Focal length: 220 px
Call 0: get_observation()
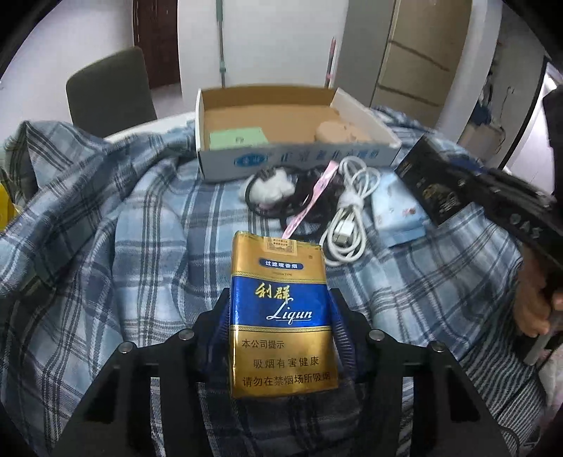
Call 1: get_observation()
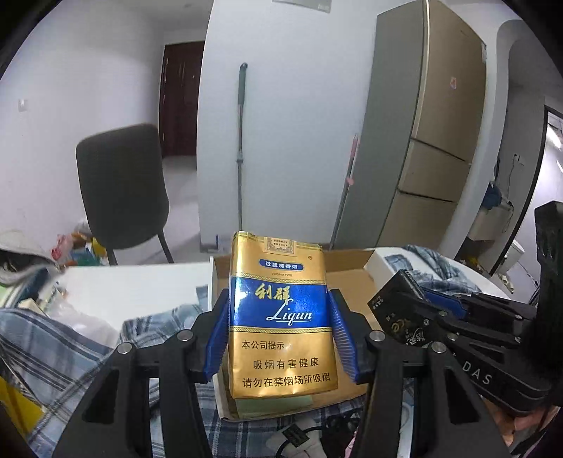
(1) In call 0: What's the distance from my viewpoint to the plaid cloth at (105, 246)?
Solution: 12.4 cm.
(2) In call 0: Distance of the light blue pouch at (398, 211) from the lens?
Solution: 16.3 cm.
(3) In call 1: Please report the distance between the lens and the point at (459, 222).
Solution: 116.3 cm.
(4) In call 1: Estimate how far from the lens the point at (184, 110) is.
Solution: 290.8 cm.
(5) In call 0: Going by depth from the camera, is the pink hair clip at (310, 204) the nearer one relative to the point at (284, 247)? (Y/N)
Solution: N.
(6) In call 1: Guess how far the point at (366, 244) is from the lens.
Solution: 115.9 cm.
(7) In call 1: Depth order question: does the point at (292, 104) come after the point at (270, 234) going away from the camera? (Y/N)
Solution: N.
